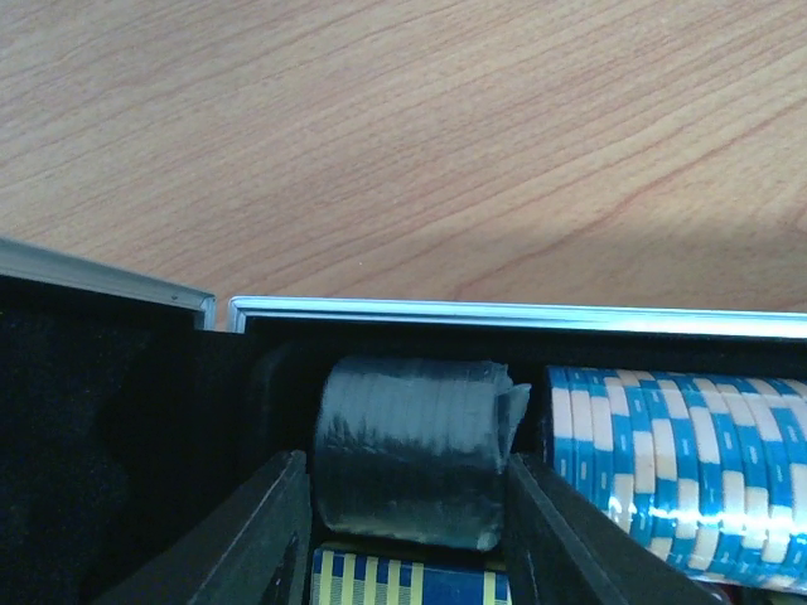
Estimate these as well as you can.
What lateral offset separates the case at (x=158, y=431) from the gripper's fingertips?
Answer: I'd say 0.051 metres left.
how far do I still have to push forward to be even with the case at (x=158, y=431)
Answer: Estimated 0.007 metres.
